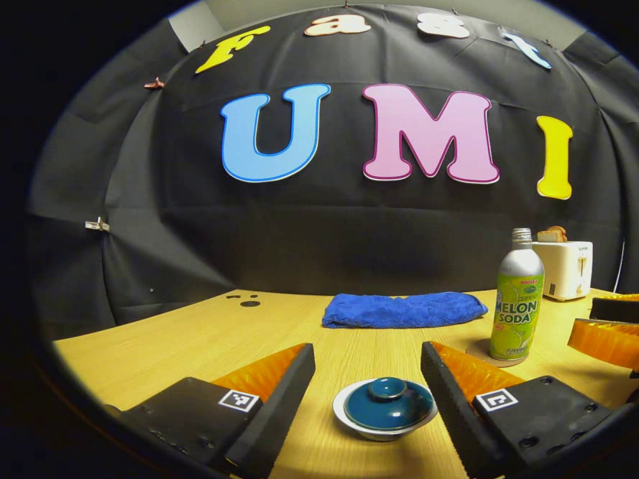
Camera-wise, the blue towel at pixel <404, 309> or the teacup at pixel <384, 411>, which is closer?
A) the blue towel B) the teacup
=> B
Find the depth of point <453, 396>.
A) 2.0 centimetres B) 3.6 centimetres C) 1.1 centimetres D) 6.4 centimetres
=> D
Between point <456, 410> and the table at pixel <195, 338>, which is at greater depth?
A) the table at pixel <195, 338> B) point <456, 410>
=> A
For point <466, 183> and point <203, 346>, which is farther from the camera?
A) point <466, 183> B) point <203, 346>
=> A
